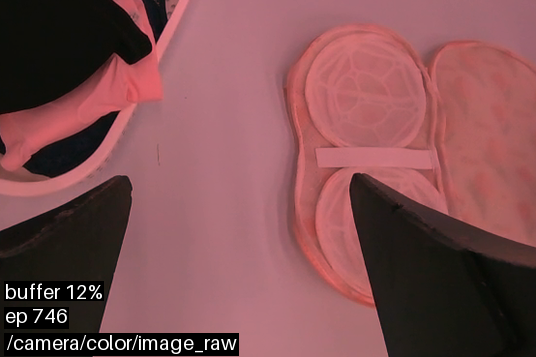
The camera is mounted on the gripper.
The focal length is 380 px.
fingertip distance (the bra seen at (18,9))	247 mm.
